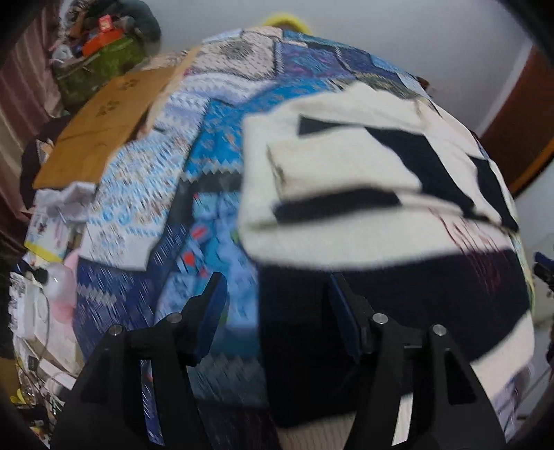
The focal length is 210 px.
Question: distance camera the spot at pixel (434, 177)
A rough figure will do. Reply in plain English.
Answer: Estimated at 0.18 m.

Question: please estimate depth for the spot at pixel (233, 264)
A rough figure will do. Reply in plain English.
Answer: 0.16 m, roughly.

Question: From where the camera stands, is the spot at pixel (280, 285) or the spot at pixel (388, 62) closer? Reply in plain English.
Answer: The spot at pixel (280, 285), I think.

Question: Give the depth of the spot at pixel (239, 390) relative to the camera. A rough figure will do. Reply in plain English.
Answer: Close to 0.10 m.

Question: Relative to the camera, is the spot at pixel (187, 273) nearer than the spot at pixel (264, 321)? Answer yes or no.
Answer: No

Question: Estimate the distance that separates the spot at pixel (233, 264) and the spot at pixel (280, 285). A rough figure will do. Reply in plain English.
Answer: Straight line: 0.05 m.

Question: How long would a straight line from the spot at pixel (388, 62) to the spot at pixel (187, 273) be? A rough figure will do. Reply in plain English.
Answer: Around 0.87 m, point to point.

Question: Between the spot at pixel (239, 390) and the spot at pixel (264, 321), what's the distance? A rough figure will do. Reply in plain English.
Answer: Roughly 0.05 m in a straight line.

